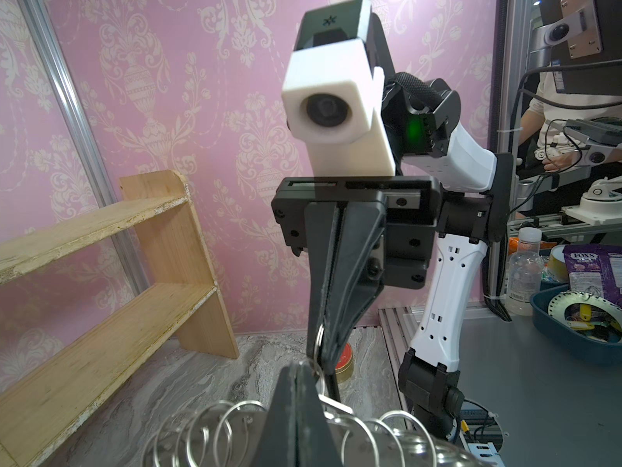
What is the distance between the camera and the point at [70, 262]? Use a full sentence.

The z-distance from the camera to the point at [70, 262] is 61.2 centimeters.

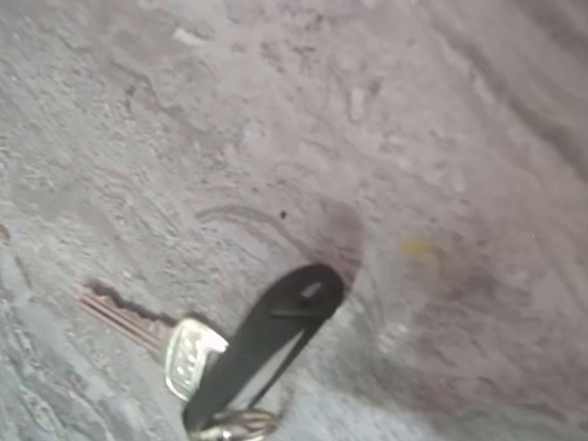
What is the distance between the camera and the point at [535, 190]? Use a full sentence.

The z-distance from the camera to the point at [535, 190] is 8.6 centimeters.

